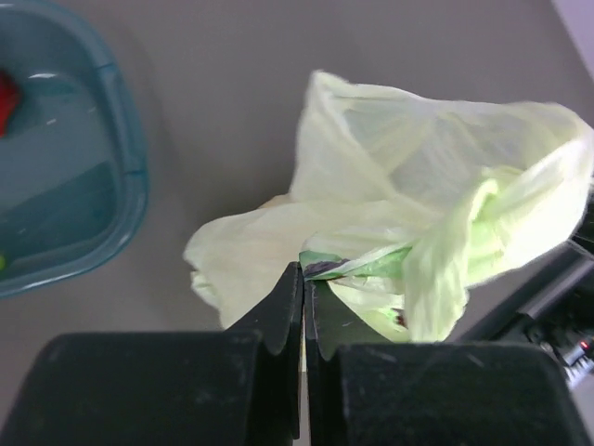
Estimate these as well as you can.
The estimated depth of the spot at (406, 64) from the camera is 50 cm.
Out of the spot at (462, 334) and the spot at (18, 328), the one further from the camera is the spot at (462, 334).
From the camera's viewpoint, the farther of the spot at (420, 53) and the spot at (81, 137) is the spot at (420, 53).
